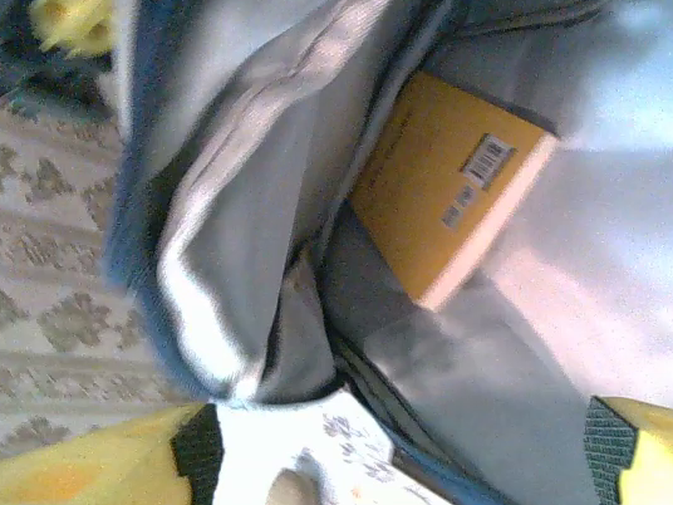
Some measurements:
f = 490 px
Query: From the jaws, how far left or right is the orange-yellow book? [inches]
Result: Something like 1 inch to the right.
Query: What's the remaining forward stroke to the orange-yellow book? [inches]
Result: Around 10 inches forward.
